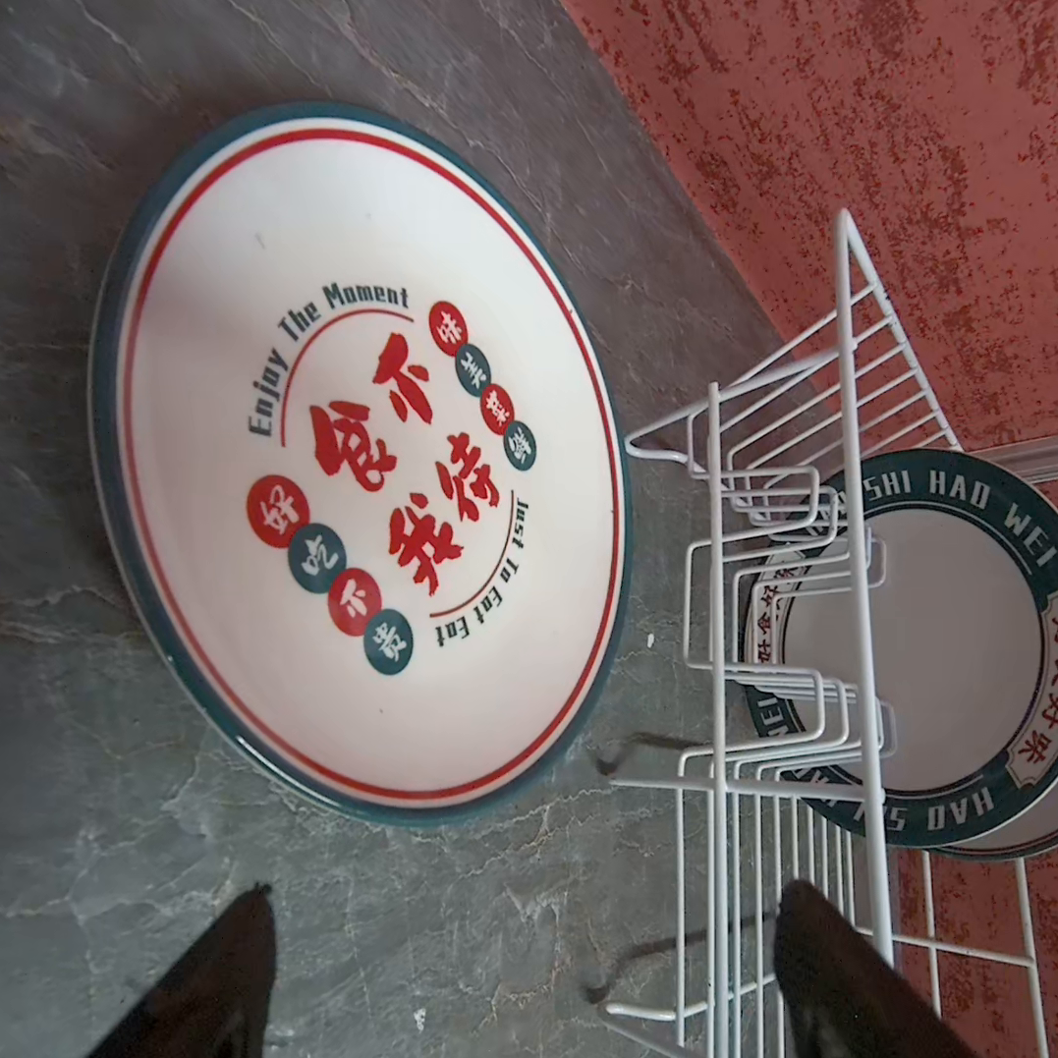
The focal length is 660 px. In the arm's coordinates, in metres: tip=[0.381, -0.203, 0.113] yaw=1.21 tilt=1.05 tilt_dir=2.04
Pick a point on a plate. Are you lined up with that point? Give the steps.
Plate: at (360, 468)
Going straight down, the gripper lands at: (190, 843)
Error right in the image ≈ 0.036 m
Error up in the image ≈ 0.096 m
Image right, in the arm's axes = (cos(yaw), sin(yaw)) = (cos(1.21), sin(1.21)) = (0.353, 0.936)
Image up, in the arm's axes = (-sin(yaw), cos(yaw)) = (-0.936, 0.353)
Move = error right * image right + error up * image up = 0.036 * (0.353, 0.936) + 0.096 * (-0.936, 0.353) = (-0.077, 0.068) m
Goal = tip + move = (0.381, -0.203) + (-0.077, 0.068) = (0.304, -0.135) m
Distance to move = sqrt((-0.077)^2 + 0.068^2) = 0.103 m
Lined up (within 0.02 m)? 0.103 >= 0.02, so no
